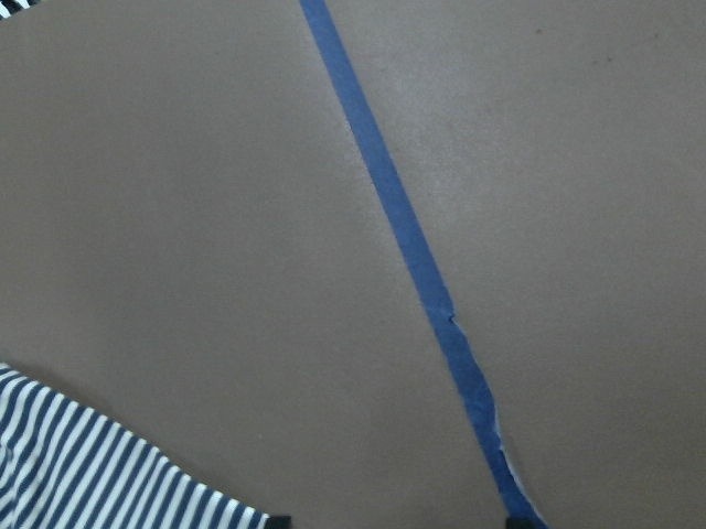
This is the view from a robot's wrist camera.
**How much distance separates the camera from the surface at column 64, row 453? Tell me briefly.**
Looks like 19 cm.

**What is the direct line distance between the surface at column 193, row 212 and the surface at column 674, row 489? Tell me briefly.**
Close to 20 cm.

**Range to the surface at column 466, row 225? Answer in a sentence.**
It's 19 cm away.

